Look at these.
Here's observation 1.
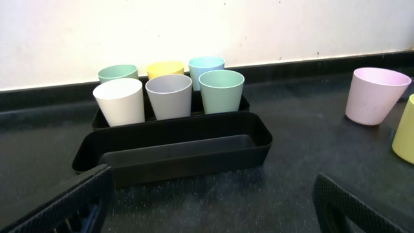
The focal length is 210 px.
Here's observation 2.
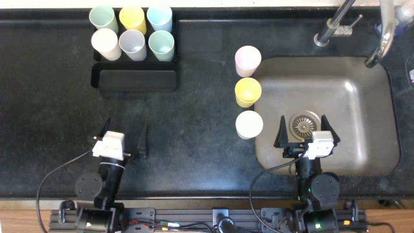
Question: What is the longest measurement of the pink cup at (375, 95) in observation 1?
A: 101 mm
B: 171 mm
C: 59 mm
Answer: A: 101 mm

